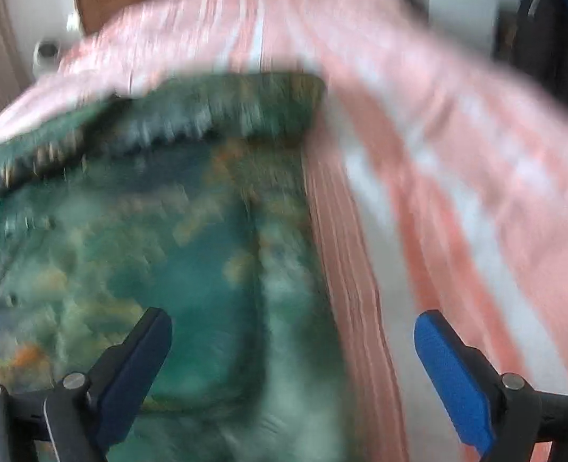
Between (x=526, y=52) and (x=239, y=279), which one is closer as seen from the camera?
(x=239, y=279)

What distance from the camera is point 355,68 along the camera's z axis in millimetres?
491

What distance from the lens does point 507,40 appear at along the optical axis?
1.213m

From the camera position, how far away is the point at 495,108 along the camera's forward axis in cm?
34.0

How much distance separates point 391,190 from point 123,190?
0.753 feet

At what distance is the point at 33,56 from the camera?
4.659ft

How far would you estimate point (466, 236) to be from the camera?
0.696ft

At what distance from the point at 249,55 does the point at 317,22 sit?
1.304 ft

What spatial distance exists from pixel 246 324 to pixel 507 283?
0.561ft

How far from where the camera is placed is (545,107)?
0.343 meters

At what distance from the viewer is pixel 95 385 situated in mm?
63

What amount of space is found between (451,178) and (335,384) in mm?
214

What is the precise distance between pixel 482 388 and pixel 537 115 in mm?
440

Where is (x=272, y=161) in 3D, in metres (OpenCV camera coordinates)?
(-0.010, -0.057, 0.264)

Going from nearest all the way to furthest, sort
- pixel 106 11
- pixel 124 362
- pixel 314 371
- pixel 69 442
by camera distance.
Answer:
pixel 69 442 < pixel 124 362 < pixel 314 371 < pixel 106 11

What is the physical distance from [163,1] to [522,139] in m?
1.761

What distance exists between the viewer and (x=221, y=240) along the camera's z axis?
19.5cm

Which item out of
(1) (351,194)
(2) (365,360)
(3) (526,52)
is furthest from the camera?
(3) (526,52)

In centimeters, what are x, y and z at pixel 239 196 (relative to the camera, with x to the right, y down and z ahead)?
(-3.0, -2.3, 22.3)

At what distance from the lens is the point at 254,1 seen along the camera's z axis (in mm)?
1203

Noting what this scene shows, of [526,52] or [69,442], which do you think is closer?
[69,442]

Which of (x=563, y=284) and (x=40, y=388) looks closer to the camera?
(x=40, y=388)

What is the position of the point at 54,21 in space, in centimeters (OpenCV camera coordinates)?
(-157.9, -140.2, 145.5)
